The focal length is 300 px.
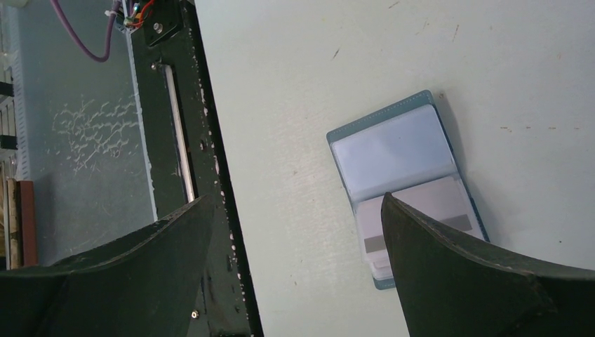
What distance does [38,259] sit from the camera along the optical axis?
1.817 ft

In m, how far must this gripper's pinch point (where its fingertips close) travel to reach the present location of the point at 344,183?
0.154

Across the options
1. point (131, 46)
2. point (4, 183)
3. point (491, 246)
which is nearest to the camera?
point (491, 246)

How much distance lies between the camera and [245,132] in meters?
0.367

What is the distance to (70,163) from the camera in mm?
529

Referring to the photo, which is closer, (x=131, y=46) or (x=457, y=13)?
(x=457, y=13)

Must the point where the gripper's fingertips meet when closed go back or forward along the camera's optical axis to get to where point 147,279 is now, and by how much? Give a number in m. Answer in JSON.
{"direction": "back", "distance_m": 0.067}

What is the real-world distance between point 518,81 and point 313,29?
0.668 feet

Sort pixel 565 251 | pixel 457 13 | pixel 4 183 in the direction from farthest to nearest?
pixel 4 183 → pixel 457 13 → pixel 565 251

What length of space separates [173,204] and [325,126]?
0.769 ft

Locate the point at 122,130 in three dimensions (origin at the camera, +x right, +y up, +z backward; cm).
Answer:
(-27.7, 6.0, -46.8)

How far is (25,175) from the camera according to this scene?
599 mm

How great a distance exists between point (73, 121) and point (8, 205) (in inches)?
7.33

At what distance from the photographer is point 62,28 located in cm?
57.7

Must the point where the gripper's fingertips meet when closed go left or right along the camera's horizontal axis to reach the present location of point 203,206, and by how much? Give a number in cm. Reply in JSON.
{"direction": "left", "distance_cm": 4.0}

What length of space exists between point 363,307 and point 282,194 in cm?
14.1

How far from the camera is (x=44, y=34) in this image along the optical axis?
0.606 metres

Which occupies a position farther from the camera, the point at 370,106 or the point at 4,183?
the point at 4,183

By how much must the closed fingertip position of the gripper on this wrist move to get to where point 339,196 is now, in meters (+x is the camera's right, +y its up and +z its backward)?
(0.041, -0.012, -0.158)

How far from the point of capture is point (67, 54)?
56.1 centimetres

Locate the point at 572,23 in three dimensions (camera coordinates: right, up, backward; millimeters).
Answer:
(211, 112, -232)

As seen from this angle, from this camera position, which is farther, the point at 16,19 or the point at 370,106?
the point at 16,19

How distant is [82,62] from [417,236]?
64.6cm

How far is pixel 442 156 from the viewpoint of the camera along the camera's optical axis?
0.831 ft

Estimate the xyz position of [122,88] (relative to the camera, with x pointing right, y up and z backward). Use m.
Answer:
(-0.282, 0.127, -0.476)

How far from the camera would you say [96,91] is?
1.671ft

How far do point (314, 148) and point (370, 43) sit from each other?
0.120 metres
